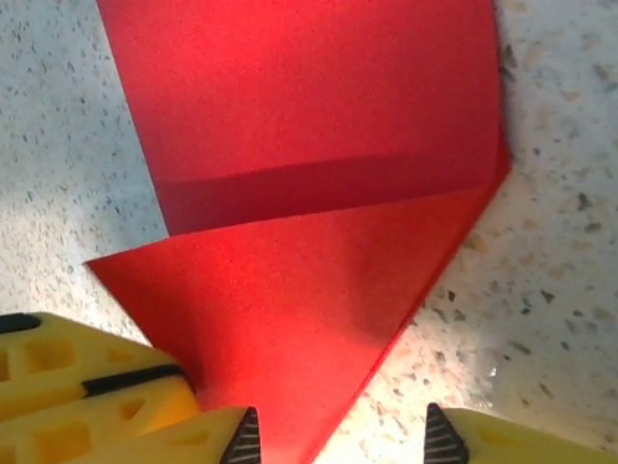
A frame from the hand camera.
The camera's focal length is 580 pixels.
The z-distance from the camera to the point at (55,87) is 19.3 centimeters.
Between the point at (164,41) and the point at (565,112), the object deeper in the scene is the point at (164,41).
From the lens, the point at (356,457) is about 12.9 centimeters away.
